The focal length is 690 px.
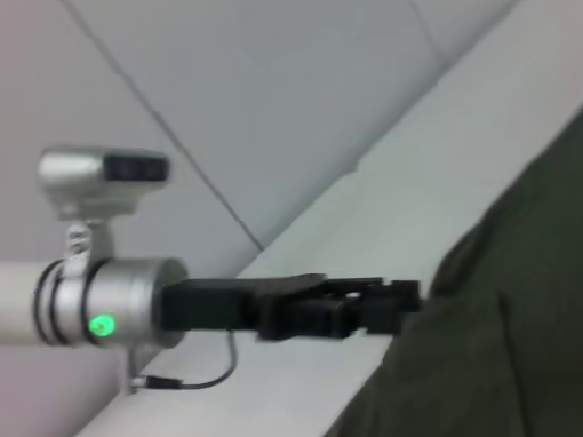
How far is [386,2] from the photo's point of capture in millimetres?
950

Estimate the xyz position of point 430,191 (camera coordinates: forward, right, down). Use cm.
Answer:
(75.8, 15.2, -3.0)

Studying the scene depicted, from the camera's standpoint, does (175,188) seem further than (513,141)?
Yes

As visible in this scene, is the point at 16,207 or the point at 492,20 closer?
the point at 16,207

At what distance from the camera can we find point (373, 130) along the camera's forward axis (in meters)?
0.97

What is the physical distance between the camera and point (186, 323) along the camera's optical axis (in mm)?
450

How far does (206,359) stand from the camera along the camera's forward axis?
30.28 inches

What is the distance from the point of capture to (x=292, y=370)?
0.66 m

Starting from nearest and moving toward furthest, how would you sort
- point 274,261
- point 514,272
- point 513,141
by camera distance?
point 514,272, point 513,141, point 274,261

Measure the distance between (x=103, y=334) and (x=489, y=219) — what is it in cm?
36.7

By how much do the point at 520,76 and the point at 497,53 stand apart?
0.11 m

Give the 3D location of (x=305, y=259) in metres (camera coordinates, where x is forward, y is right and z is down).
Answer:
(0.811, 0.017, 0.048)

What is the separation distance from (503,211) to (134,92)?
1.464 ft

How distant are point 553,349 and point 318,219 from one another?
16.85 inches

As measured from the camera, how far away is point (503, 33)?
989 millimetres

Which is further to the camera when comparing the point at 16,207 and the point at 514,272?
the point at 16,207

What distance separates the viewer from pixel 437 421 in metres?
0.49

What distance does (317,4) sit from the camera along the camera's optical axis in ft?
2.97

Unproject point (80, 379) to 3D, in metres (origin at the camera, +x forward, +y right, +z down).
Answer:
(0.852, -0.255, 0.195)

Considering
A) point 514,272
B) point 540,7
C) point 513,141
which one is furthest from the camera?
point 540,7

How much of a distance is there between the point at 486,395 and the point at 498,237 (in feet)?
0.57

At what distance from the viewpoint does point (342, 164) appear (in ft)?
3.15

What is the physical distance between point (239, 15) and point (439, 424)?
22.47 inches
